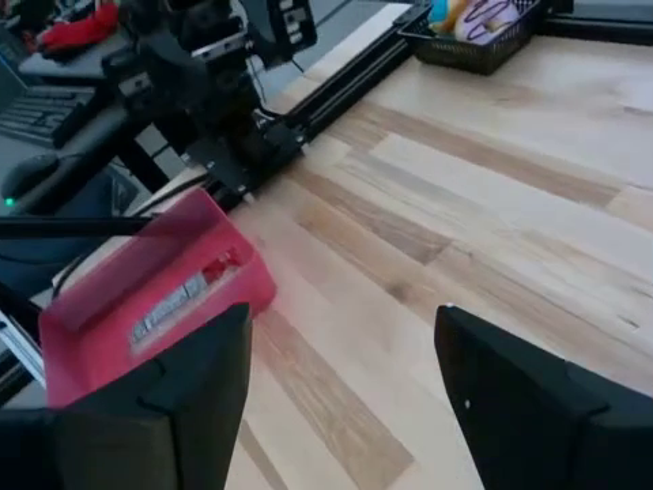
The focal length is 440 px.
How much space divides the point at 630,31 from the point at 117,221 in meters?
0.637

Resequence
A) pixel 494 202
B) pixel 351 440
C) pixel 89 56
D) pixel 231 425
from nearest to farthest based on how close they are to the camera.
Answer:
pixel 231 425, pixel 351 440, pixel 494 202, pixel 89 56

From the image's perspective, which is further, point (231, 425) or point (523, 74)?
point (523, 74)

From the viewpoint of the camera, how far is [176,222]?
56.1 cm

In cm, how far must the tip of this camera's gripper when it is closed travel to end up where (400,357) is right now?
29.2

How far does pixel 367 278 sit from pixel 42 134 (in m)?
0.818

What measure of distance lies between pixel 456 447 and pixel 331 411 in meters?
0.105

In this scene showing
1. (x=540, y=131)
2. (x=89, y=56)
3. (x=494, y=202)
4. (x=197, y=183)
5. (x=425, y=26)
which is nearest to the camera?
(x=494, y=202)

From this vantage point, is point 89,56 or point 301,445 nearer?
point 301,445

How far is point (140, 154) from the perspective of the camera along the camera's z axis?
4.865 feet

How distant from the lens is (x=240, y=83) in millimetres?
536

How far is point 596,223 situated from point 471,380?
370mm

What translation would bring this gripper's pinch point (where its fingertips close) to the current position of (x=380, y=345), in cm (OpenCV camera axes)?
(4.3, 7.0, 28.9)

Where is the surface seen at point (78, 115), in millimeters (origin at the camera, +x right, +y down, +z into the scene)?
(-514, -269, 886)

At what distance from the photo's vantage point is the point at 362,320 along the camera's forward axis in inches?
16.61

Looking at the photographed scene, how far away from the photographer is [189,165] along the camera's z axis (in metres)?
0.733

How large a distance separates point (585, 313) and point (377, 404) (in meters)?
0.177

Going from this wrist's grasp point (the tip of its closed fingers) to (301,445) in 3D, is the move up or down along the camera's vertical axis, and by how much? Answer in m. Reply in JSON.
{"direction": "down", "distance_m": 0.149}

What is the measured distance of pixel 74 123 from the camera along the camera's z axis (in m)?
0.881

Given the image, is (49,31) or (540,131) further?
(49,31)

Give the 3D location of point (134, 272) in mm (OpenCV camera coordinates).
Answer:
(-252, 36, 564)

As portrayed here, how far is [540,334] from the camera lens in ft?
1.155

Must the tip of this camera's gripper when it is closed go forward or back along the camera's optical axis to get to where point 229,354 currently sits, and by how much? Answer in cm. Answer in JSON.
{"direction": "back", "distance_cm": 2.6}

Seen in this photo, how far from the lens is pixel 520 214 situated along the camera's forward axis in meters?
0.429

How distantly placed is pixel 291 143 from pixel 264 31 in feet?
0.851

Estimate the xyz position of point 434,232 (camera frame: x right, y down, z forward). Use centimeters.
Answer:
(10.9, -1.3, 45.6)

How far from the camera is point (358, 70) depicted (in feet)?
2.277
